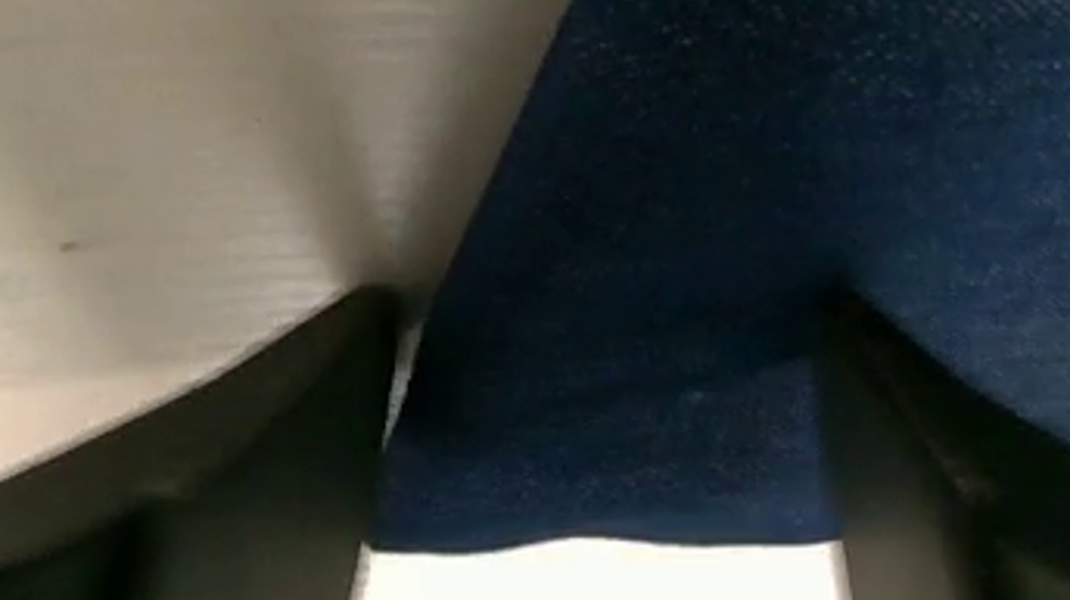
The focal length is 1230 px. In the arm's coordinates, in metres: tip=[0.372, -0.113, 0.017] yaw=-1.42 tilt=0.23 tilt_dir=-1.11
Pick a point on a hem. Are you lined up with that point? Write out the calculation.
Hem: pixel (611, 483)
Going straight down, the gripper lands at: (601, 316)
Error right in the picture ≈ -0.001 m
Error up in the picture ≈ -0.028 m
Picture right, in the arm's axes = (cos(yaw), sin(yaw)) = (cos(-1.42), sin(-1.42)) = (0.150, -0.989)
Picture up, in the arm's axes = (-sin(yaw), cos(yaw)) = (0.989, 0.150)
Move = error right × picture right + error up × picture up = -0.001 × (0.150, -0.989) + (-0.028) × (0.989, 0.150) = (-0.028, -0.003) m
Goal = tip + move = (0.372, -0.113) + (-0.028, -0.003) = (0.344, -0.116) m
Length of the move = √((-0.028)² + (-0.003)²) = 0.028 m
Lined up (within 0.02 m)? 0.028 ≥ 0.02, so no
